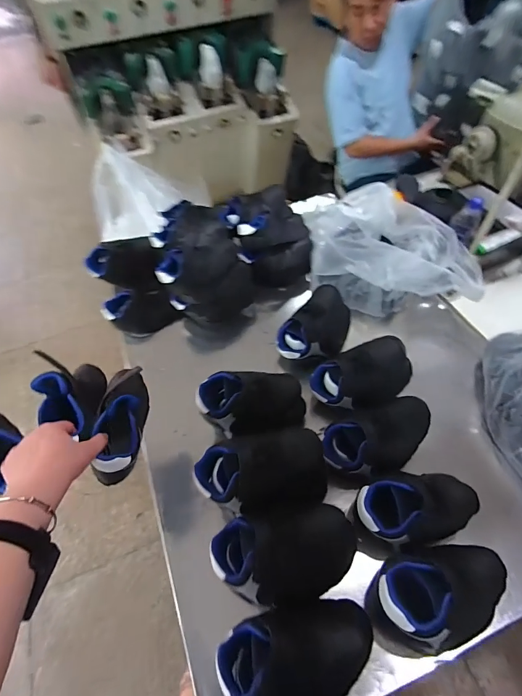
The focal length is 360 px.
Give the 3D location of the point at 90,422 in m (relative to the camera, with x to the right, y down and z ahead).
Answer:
(-0.246, 0.107, 0.522)

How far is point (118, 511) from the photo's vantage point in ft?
4.478

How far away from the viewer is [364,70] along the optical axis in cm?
152.8

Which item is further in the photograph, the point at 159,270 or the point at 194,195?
the point at 194,195

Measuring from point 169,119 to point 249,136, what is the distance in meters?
0.424

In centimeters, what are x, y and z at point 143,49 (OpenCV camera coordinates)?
(-57.2, -145.5, 176.3)

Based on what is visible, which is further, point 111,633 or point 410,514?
point 111,633

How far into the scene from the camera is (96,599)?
1238mm

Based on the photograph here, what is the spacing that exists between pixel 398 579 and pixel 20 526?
0.499 m

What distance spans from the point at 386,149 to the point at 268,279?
0.968 m

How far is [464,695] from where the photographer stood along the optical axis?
1.018 m

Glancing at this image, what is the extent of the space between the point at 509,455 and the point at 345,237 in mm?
690

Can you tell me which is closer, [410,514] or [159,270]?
[410,514]

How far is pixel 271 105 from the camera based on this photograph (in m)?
1.874

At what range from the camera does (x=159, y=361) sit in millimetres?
982

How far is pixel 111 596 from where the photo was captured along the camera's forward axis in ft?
4.091

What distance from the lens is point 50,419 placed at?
52.5 centimetres

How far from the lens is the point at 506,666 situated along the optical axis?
102.9 cm

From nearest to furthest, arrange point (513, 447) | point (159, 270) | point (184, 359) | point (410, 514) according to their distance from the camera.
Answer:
1. point (410, 514)
2. point (513, 447)
3. point (159, 270)
4. point (184, 359)

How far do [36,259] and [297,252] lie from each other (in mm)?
2001

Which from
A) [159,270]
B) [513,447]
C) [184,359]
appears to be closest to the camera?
[513,447]

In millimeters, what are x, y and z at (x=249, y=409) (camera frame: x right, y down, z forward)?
(-21, 112, 660)

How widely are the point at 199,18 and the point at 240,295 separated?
5.363 feet
